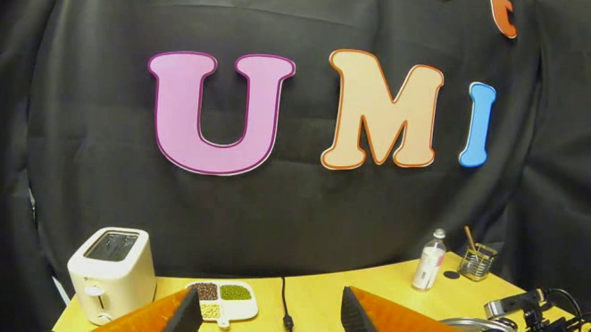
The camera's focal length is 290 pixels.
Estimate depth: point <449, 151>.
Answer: approx. 73.0 cm
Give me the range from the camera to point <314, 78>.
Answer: approx. 58.6 cm
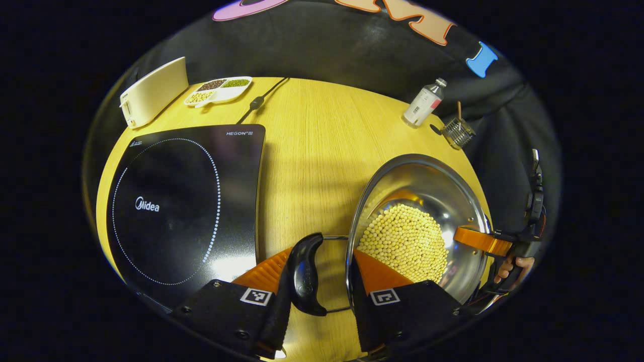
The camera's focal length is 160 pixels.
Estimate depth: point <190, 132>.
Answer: approx. 14.7 cm
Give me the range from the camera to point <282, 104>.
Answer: approx. 27.9 cm
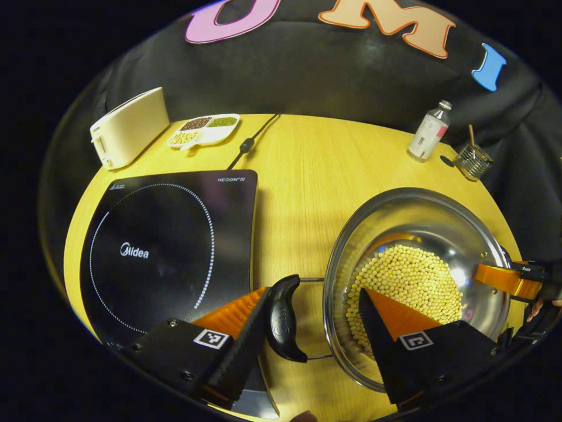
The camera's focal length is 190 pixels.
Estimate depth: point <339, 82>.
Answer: approx. 33.3 cm
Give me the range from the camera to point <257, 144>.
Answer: approx. 34.4 cm
